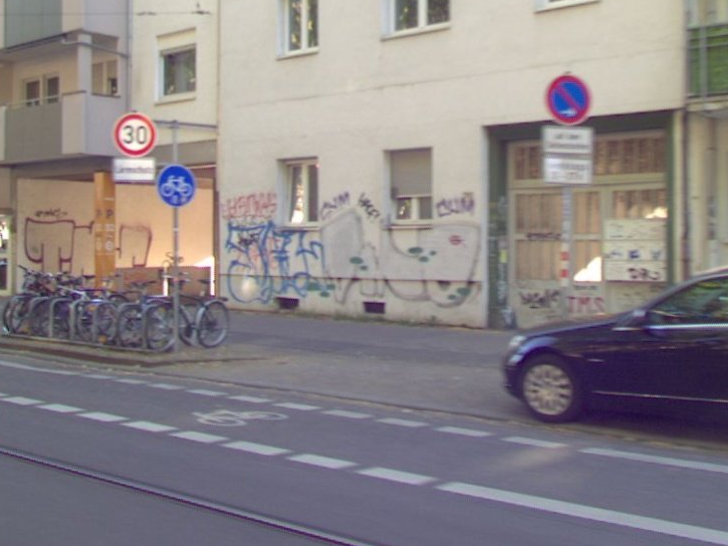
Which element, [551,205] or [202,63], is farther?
[202,63]

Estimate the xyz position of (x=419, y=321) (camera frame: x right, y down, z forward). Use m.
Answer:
(0.99, 0.84, 17.90)

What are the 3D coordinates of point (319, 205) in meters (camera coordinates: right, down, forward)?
(-0.89, -1.28, 19.35)

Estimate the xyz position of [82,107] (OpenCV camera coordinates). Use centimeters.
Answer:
(-645, -369, 2243)

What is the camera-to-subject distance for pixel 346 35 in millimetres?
18848

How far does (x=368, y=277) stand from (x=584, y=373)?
389 inches

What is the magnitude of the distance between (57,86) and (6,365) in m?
13.2

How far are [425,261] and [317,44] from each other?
15.9 ft

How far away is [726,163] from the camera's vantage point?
47.5 feet

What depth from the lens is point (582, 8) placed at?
51.3ft

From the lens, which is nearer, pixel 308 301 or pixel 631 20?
pixel 631 20

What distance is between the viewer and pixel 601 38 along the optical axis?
1543 centimetres

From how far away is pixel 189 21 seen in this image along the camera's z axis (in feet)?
72.6

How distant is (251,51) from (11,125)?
7392mm

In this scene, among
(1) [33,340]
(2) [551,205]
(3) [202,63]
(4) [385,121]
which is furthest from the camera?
(3) [202,63]

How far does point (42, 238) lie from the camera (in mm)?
27700

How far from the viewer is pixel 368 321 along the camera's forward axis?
61.0ft

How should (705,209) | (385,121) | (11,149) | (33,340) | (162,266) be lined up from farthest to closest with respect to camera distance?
(162,266) → (11,149) → (385,121) → (33,340) → (705,209)

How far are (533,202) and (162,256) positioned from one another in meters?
16.6

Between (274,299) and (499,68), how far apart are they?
6692 mm

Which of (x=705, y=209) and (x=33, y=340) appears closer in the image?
(x=705, y=209)

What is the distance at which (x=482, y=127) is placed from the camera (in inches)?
666

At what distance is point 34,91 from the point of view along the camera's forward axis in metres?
27.5
